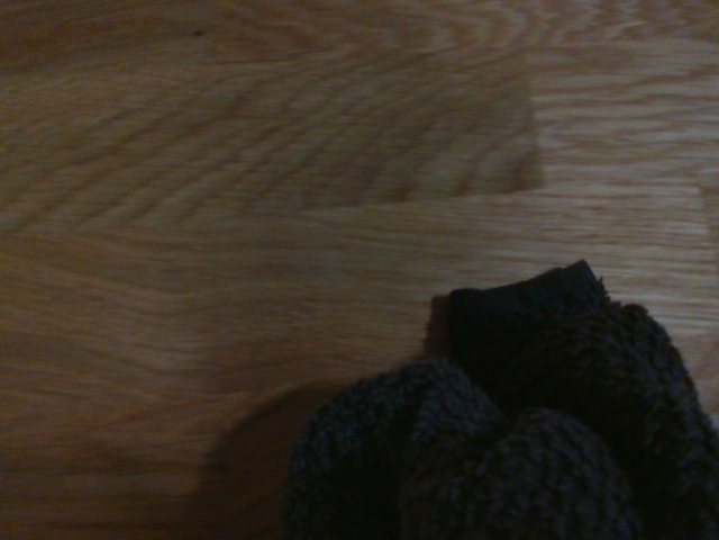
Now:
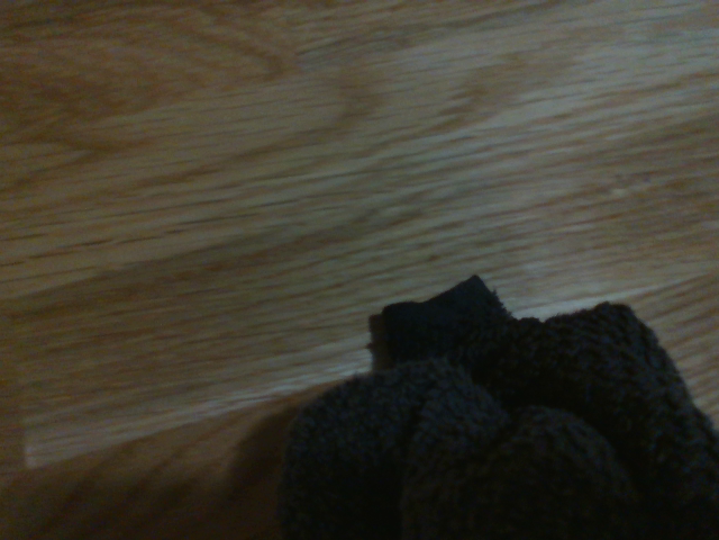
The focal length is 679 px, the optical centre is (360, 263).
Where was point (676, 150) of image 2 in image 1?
out of view
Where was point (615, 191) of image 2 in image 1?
out of view
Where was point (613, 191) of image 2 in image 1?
out of view
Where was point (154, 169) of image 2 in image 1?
out of view
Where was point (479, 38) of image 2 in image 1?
out of view
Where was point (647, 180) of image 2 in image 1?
out of view
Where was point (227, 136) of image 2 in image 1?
out of view
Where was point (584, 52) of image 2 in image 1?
out of view
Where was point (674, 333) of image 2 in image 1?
out of view
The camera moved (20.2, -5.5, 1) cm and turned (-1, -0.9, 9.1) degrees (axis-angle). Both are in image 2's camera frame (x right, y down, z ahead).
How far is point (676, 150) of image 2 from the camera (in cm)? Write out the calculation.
Match in image 1: out of view, so can't triangulate
Depth ≈ 22.7 cm
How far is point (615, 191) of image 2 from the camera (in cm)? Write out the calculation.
Match in image 1: out of view, so can't triangulate
Depth ≈ 22.3 cm
